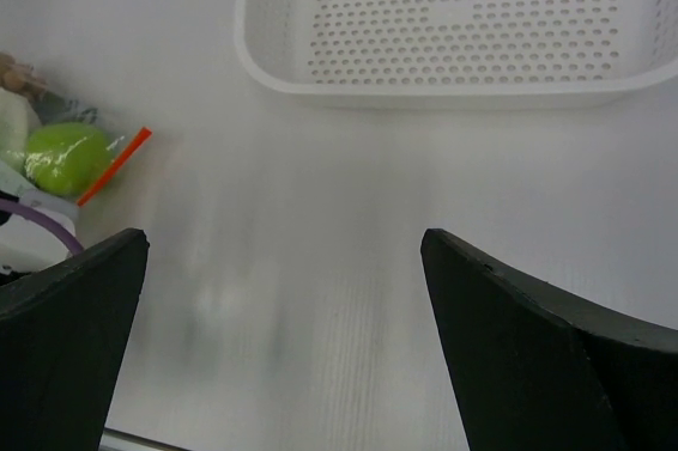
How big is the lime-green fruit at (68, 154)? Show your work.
True size ≈ 7.3 cm
Opposite edges: (65, 124), (72, 195)
Size in pixels = √((72 - 65)² + (195 - 124)²) = 71 px
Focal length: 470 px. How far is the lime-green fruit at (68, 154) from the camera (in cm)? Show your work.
Distance from the camera = focal length · true size / size in pixels = 470 · 7.3 / 71 = 48.3 cm
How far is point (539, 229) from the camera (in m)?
0.363
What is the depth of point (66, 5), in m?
0.624
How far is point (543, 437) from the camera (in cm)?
8.0
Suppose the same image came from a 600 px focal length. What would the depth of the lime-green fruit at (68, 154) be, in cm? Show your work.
Distance from the camera = focal length · true size / size in pixels = 600 · 7.3 / 71 = 61.7 cm
